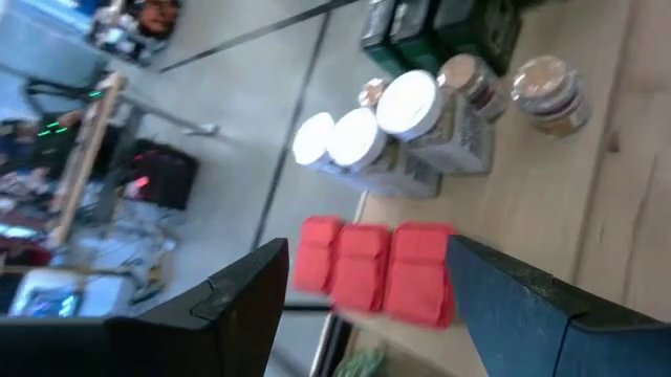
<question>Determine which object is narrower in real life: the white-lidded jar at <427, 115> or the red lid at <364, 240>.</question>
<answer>The red lid</answer>
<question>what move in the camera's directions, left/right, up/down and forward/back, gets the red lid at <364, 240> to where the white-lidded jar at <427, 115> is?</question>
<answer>Right: 3.8 cm / up: 8.4 cm / back: 3.4 cm</answer>
